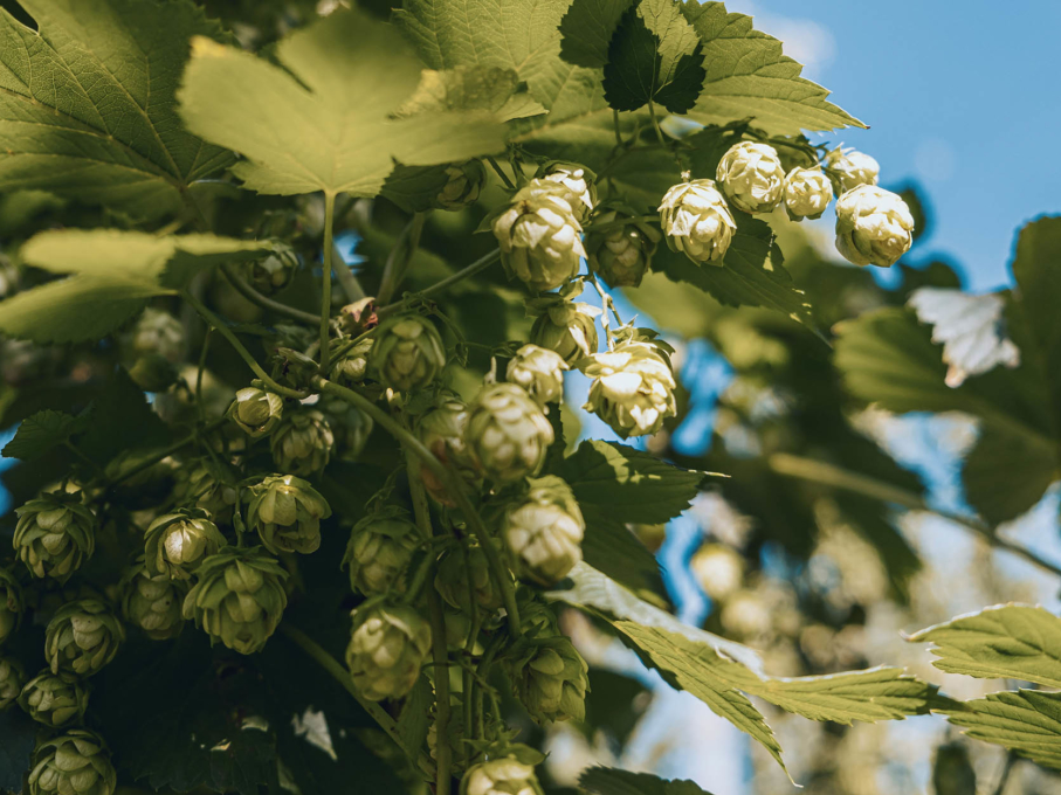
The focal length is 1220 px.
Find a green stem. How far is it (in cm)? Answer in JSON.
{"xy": [449, 485], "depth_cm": 34.3}
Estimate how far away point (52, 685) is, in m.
0.41
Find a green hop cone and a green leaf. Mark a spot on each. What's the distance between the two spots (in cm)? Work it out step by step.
Green hop cone: at (541, 235), depth ≈ 36.0 cm
Green leaf: at (324, 109), depth ≈ 33.7 cm
Gap across the image ≈ 6.8 cm
Depth gap = 36.0 - 33.7 = 2.3 cm
Total distance = sqrt(gap across the image^2 + depth gap^2) = sqrt(6.8^2 + 2.3^2) = 7.2 cm
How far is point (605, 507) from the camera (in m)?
0.44
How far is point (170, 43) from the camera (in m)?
0.41
